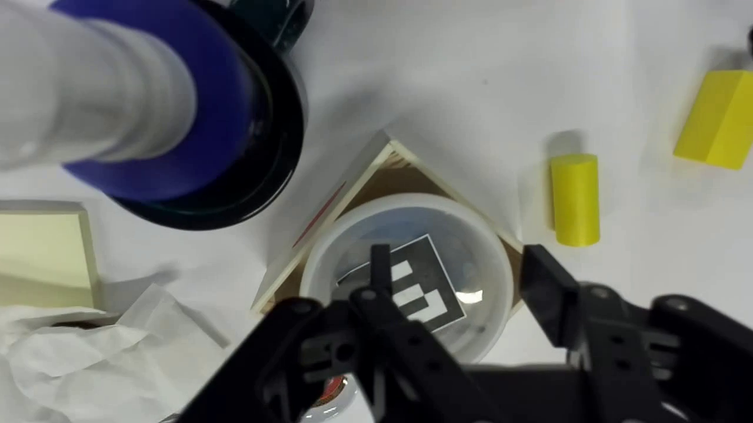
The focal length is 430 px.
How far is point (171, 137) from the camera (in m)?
0.095
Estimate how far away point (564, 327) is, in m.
0.132
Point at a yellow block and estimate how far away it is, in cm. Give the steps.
Pixel: (715, 141)
Edge pixels: (709, 164), (732, 70)
Size in pixels = √((732 - 709)² + (164 - 70)²) = 97 px
Real size ≈ 6.1 cm
Distance = focal length · real size / size in pixels = 430 · 6.1 / 97 = 27.0 cm
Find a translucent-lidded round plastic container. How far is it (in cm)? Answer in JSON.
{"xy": [398, 218], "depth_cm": 23.8}
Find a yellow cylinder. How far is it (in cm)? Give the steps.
Pixel: (573, 166)
Edge pixels: (573, 154), (577, 246)
Size in pixels = √((577 - 573)² + (246 - 154)²) = 92 px
Real size ≈ 6.4 cm
Distance = focal length · real size / size in pixels = 430 · 6.4 / 92 = 29.9 cm
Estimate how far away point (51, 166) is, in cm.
28.2
